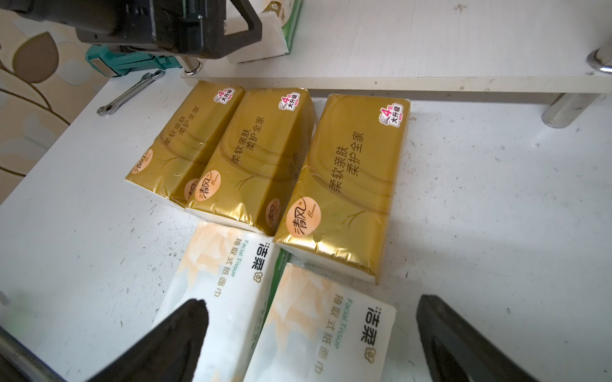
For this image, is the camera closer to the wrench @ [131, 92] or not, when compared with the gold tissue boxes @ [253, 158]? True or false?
False
